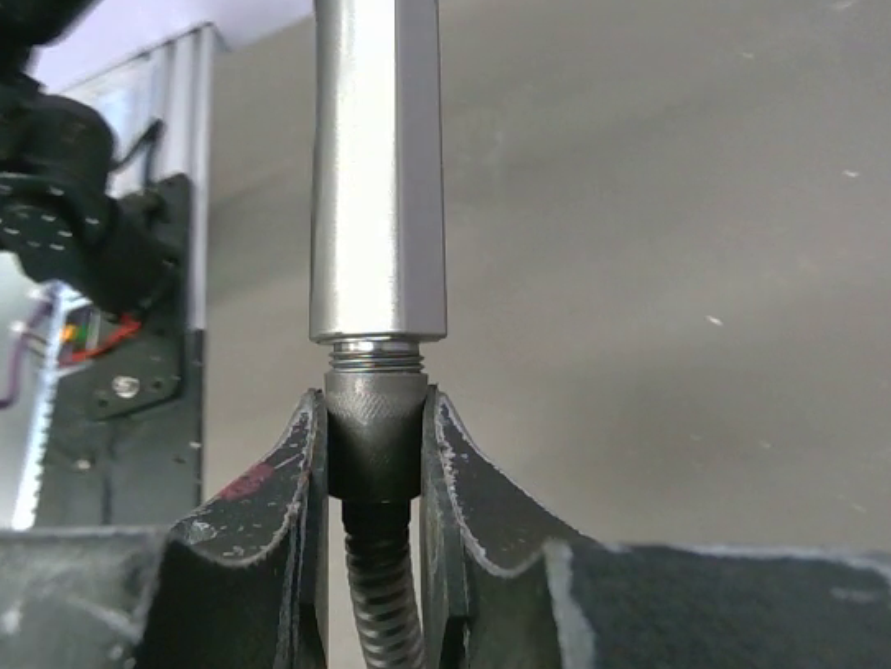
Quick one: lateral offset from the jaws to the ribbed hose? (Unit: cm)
0.1 cm left
